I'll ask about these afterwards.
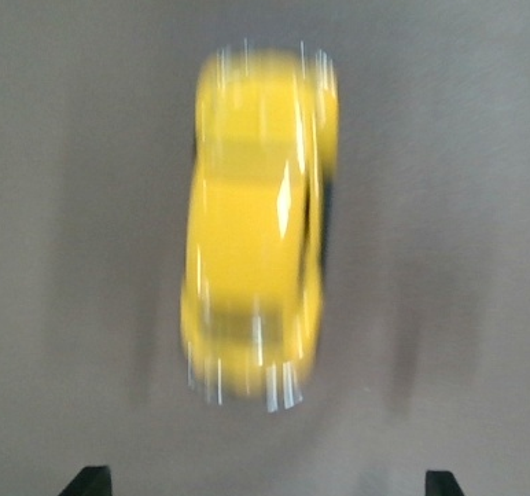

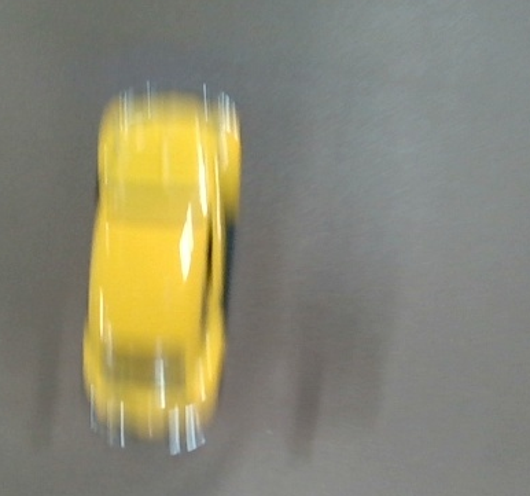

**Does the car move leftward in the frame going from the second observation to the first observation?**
no

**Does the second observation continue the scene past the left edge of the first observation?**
no

